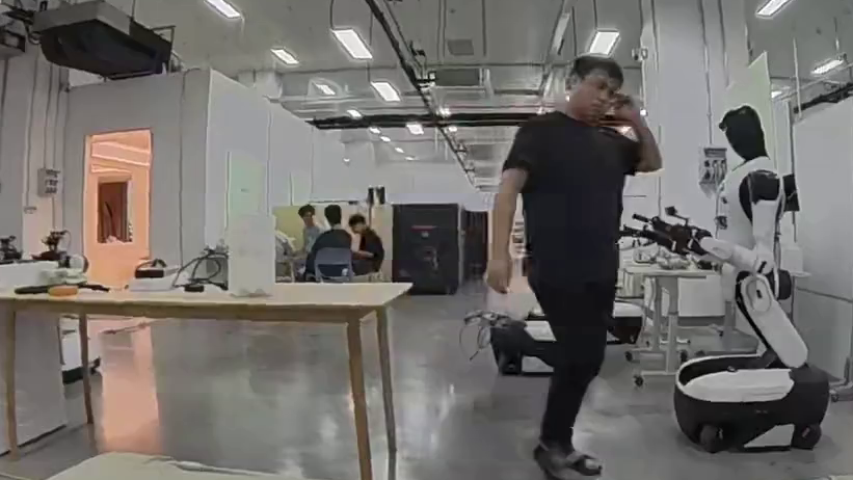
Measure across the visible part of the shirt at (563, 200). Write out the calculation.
Actual size ≈ 65.0 cm
Endpoints: (548, 285), (579, 119)
Apparent size = √((579 − 548)² + (285 − 119)²) = 169 px
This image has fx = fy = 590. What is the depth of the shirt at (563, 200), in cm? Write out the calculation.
Depth = focal length × actual size / apparent size = 590 × 65.0 / 169 = 226.9 cm
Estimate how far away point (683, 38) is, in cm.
571.4
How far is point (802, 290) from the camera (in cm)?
366.5
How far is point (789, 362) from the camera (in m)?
2.423
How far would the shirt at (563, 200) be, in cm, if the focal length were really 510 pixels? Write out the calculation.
Depth = focal length × actual size / apparent size = 510 × 65.0 / 169 = 196.2 cm
